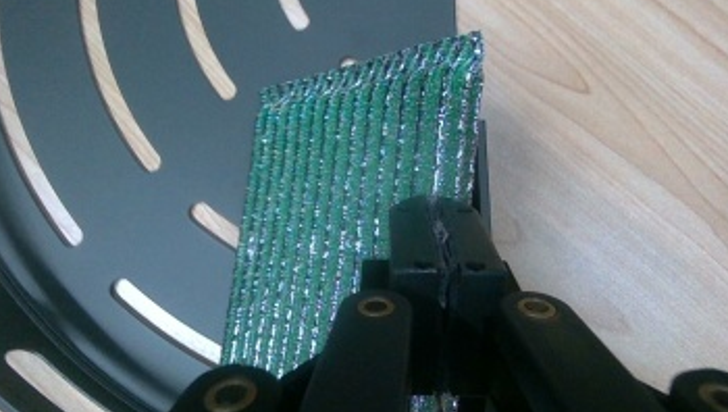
| camera depth of the spot at pixel (23, 281) | 172mm |
| dist the spot at pixel (59, 367) to the spot at pixel (523, 125) | 188mm |
| viewer distance to the spot at pixel (523, 125) | 173mm |
| measured depth of the spot at pixel (98, 331) | 168mm |
| straight-line distance the spot at pixel (491, 28) to the spot at pixel (225, 140) | 114mm |
| viewer distance to the spot at pixel (225, 140) | 178mm |
| the spot at pixel (200, 288) observed depth | 170mm |
